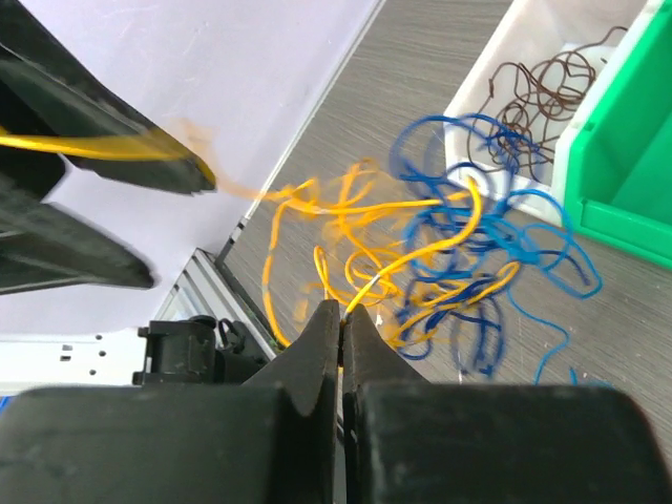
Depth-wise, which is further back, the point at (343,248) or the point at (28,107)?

The point at (343,248)

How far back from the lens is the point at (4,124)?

15.7 cm

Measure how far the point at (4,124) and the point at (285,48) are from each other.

62.2 cm

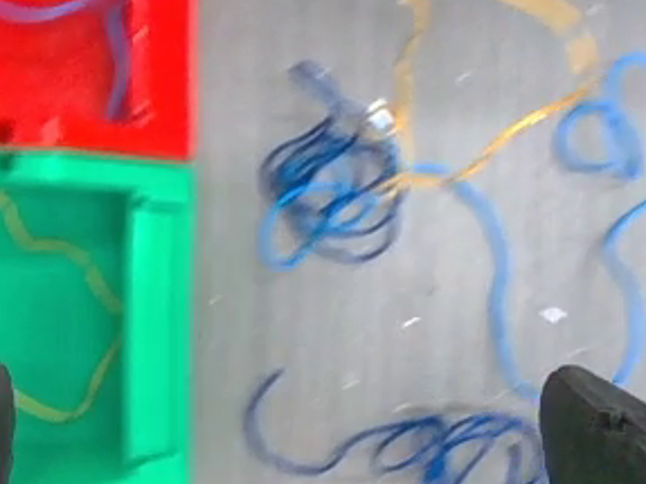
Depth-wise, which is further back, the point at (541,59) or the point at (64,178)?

The point at (541,59)

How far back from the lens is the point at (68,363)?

38.1 cm

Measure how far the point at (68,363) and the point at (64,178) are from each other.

10.1 cm

